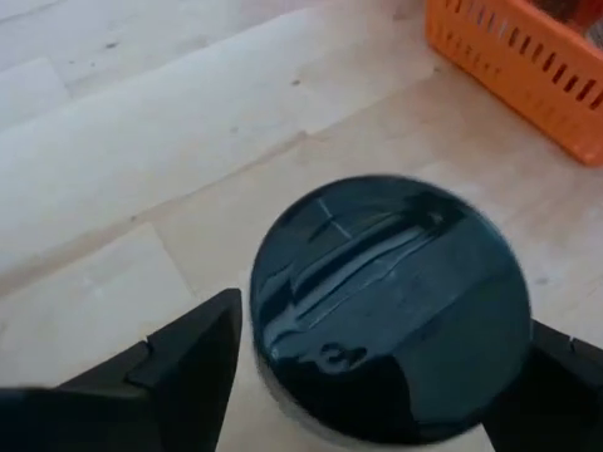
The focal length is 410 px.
sideways offset of the black lid located at x=392, y=309 from fingertips (m; count right as positive): 0.006
measured depth of the black lid located at x=392, y=309 (m): 0.070
